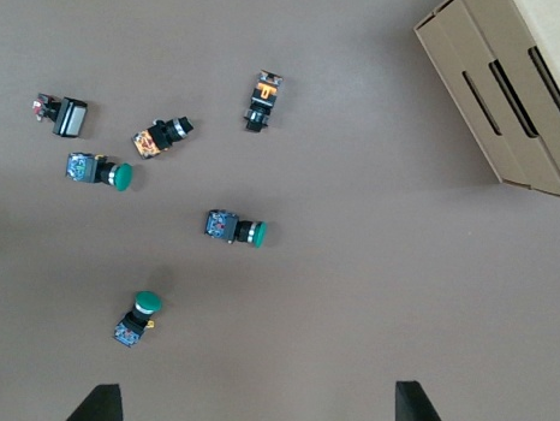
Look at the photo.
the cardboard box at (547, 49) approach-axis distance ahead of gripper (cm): 22.7
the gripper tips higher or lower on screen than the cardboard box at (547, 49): lower
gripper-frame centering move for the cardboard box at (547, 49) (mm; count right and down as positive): [+220, -172]
